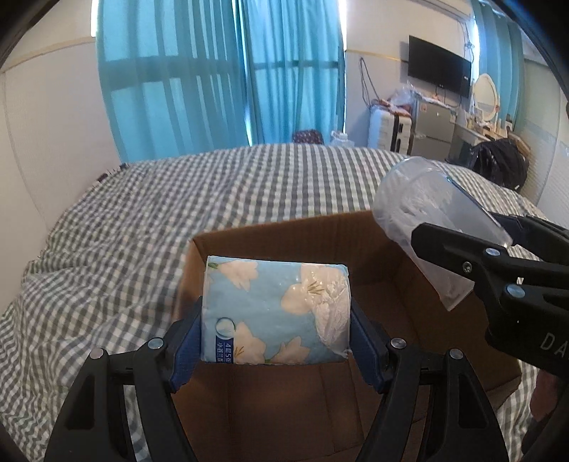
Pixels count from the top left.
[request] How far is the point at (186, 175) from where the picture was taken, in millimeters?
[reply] 444
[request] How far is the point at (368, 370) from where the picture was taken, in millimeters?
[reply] 68
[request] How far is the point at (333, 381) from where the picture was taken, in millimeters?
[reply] 166
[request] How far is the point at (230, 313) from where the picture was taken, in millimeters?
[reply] 86
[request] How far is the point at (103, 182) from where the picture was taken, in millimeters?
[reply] 424
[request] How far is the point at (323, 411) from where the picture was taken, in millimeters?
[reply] 146
